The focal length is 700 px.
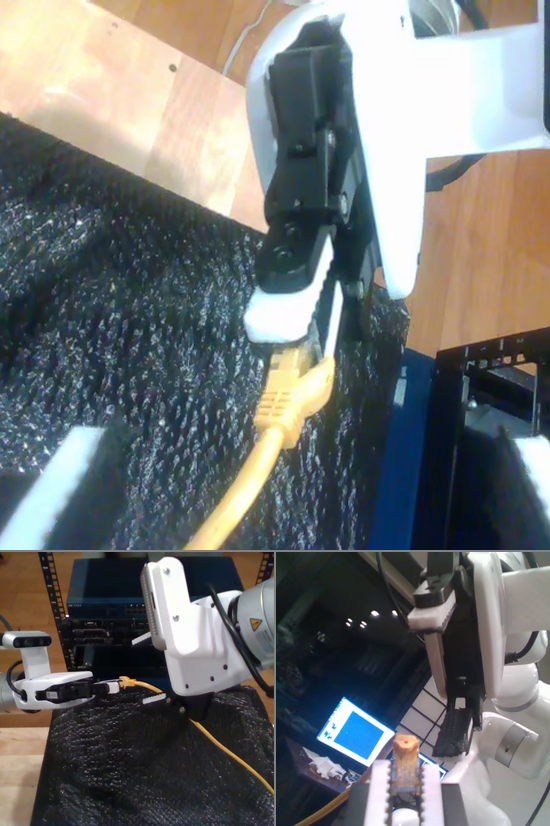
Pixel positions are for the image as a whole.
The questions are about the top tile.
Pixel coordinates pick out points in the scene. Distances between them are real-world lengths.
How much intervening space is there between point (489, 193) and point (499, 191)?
0.04m

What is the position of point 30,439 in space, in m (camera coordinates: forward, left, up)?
(0.454, 0.154, -0.104)

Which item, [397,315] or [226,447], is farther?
[397,315]

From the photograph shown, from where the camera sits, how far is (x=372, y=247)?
0.876 ft

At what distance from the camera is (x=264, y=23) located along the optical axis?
6.399 ft

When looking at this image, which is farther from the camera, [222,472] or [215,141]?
[215,141]

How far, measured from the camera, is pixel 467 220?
2110 mm

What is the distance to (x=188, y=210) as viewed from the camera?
53.9 cm

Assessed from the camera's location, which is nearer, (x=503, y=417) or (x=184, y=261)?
(x=184, y=261)

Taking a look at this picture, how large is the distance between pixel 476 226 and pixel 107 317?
5.902 feet

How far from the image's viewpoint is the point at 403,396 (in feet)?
2.19

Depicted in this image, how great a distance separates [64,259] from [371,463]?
0.29 metres

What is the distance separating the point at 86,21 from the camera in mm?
651

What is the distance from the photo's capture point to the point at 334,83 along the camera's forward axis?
0.22 meters

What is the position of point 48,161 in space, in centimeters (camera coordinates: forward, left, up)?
(49.1, 15.5, 7.8)

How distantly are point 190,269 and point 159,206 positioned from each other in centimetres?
5.2

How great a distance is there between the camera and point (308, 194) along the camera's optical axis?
21.9 cm
